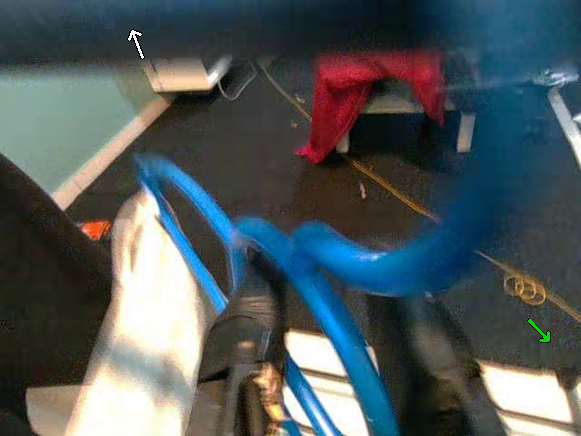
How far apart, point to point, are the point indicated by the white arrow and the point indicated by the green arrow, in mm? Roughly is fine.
1046
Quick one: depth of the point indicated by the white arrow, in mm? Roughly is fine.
80
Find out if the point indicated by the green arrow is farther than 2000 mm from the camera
No
